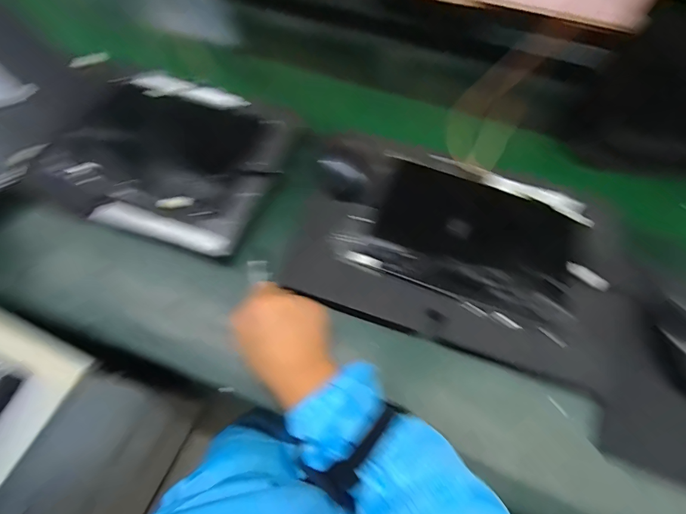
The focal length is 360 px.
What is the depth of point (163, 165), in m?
0.490
